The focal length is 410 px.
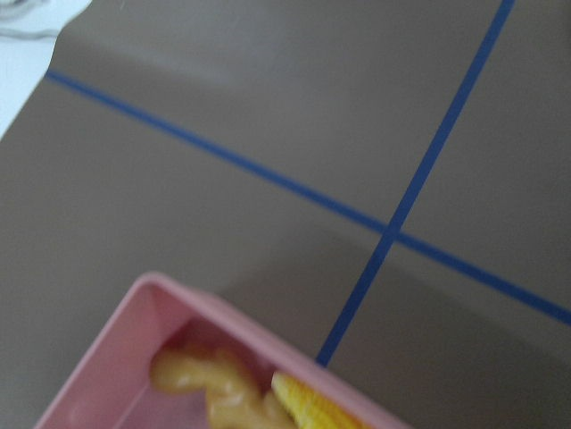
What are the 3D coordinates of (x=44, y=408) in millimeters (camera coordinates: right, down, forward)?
(-212, 168, 362)

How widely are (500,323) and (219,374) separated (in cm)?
21.0

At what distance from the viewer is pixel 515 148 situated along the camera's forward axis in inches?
13.05

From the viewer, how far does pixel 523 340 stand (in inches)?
11.69

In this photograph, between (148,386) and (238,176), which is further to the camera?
(238,176)

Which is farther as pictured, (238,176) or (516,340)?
(238,176)

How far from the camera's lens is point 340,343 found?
322 millimetres

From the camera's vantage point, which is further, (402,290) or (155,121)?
(155,121)

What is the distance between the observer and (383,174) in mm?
349

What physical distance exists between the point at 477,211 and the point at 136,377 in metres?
0.295

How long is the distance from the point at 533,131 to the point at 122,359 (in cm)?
35.9

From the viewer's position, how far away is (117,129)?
41.8 cm

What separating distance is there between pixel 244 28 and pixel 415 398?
366mm

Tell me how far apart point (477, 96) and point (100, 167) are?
355 millimetres

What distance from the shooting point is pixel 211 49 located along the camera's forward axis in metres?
0.418

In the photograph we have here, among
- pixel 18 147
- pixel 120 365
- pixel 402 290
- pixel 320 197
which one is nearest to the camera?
pixel 120 365

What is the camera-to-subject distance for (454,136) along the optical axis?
0.344 m

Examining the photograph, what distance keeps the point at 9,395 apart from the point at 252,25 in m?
0.415

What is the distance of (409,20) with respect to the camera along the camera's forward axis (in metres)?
0.380

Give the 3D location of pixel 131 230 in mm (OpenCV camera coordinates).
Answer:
(-144, 12, 387)

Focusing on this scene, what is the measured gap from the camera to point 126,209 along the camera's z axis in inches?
15.47

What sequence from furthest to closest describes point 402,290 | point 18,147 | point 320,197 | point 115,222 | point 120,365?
point 18,147
point 115,222
point 320,197
point 402,290
point 120,365

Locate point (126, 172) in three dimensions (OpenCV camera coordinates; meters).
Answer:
(-0.155, -0.044, 0.403)
